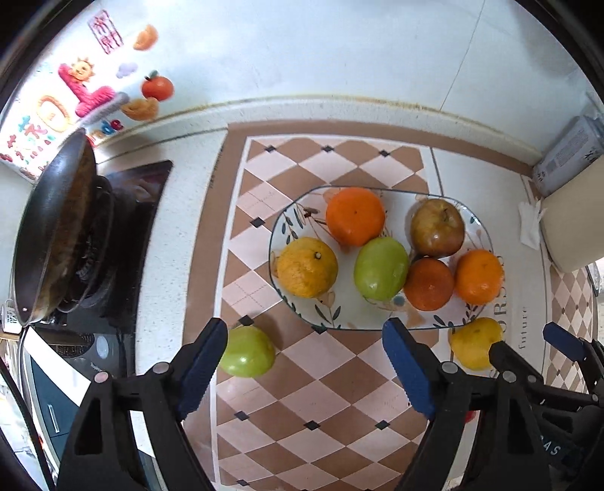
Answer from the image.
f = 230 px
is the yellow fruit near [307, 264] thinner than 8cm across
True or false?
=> true
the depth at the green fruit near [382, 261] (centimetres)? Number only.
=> 19.8
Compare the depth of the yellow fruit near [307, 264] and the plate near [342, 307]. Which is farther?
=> plate
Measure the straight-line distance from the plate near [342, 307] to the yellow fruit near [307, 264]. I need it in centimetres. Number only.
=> 7.2
